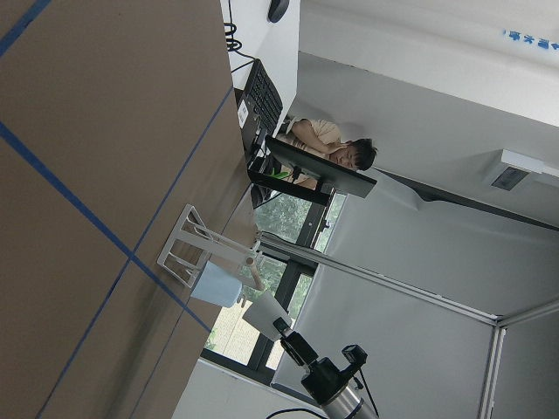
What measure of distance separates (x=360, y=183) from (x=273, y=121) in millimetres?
561

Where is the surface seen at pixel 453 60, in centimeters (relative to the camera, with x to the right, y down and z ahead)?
(98.1, -85.4, 228.9)

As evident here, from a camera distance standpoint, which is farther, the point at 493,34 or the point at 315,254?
the point at 493,34

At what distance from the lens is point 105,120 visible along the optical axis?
1.608 ft

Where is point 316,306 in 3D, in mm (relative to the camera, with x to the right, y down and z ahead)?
(245, 636, 2719)

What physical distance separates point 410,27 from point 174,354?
2220mm

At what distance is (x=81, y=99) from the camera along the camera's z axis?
44.0cm

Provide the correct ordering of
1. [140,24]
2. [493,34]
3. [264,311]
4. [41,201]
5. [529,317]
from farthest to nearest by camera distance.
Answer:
[493,34] → [529,317] → [264,311] → [140,24] → [41,201]

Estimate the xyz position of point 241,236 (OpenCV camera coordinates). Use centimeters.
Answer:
(-12.7, 8.0, 133.8)

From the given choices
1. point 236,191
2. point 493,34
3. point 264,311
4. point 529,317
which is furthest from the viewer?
point 493,34

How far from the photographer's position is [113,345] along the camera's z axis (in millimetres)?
720

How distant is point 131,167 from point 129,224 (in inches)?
3.96

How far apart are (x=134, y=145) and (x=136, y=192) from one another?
8.2 centimetres

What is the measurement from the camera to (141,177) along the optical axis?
0.62 metres

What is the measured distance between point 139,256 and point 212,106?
0.31 meters

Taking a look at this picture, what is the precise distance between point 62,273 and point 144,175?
185 mm

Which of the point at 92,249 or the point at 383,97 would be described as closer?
the point at 92,249

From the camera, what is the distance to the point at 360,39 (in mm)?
2372

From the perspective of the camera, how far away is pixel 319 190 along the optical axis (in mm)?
1347

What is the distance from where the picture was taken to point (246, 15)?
1.02 meters

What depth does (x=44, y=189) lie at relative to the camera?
1.421ft

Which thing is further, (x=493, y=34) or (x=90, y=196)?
(x=493, y=34)

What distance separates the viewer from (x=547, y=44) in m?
2.17
